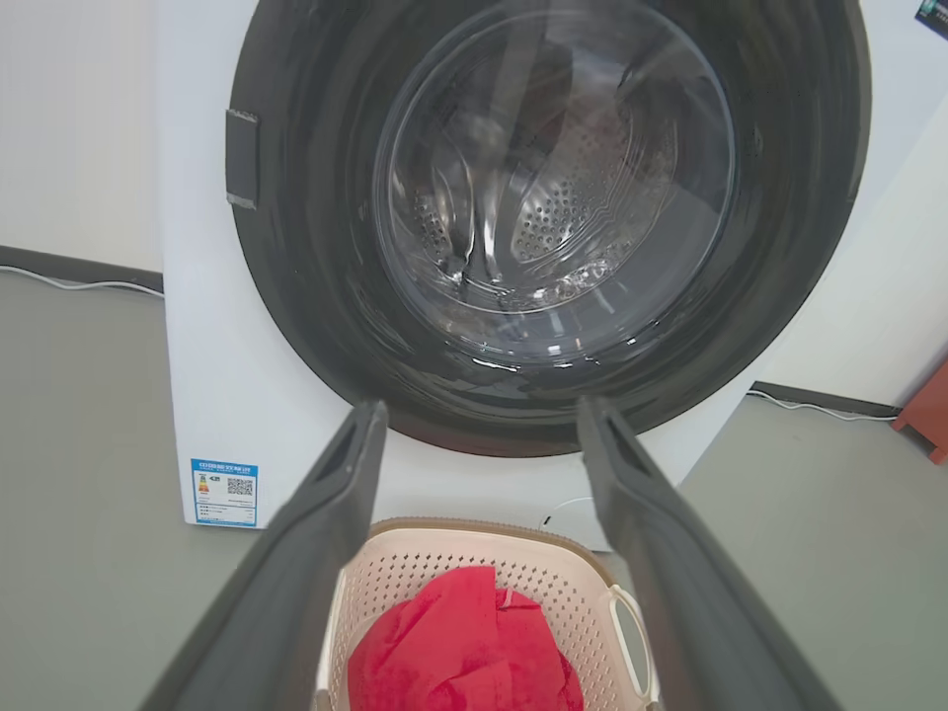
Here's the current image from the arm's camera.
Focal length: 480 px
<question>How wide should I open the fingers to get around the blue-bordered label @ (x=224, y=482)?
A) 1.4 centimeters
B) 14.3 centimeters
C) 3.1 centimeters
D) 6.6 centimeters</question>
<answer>D</answer>
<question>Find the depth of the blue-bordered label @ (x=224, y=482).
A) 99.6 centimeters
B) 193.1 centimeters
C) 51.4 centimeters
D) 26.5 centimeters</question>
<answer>C</answer>
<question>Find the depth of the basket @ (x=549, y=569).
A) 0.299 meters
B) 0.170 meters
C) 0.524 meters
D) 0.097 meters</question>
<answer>C</answer>
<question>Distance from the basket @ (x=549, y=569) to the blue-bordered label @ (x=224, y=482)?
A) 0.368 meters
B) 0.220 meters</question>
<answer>A</answer>
